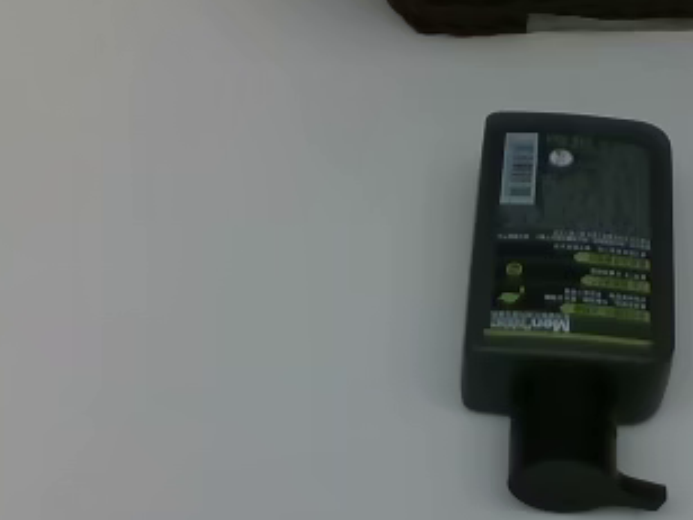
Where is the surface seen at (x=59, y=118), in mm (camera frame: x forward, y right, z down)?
(507, -101, -50)

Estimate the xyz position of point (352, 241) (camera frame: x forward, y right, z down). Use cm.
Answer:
(47.0, 0.2, -0.6)

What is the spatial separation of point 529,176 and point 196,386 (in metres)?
0.12

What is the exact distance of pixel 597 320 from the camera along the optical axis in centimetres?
40.2

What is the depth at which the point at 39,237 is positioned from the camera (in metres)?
0.47

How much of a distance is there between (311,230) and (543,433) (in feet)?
0.41

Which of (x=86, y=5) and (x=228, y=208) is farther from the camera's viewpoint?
(x=86, y=5)

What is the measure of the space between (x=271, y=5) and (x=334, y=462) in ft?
0.67

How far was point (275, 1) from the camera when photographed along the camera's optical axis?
1.785ft

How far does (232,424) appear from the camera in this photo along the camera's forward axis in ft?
1.40

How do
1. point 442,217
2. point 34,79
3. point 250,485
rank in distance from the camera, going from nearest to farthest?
1. point 250,485
2. point 442,217
3. point 34,79

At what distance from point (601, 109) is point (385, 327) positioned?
5.06 inches

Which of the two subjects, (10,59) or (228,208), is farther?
(10,59)

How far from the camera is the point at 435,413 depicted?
0.43 metres

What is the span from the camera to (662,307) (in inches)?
15.95

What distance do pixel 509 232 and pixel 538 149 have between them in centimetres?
3.7

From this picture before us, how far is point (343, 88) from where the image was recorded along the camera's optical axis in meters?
0.52

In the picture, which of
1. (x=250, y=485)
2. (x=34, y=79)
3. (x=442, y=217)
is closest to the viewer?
(x=250, y=485)

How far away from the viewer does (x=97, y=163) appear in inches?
19.45

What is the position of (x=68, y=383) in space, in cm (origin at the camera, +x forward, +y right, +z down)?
(43.8, -8.6, 3.9)

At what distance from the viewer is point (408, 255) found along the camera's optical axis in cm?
46.6

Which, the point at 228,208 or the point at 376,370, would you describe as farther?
the point at 228,208

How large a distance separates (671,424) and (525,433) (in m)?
0.06
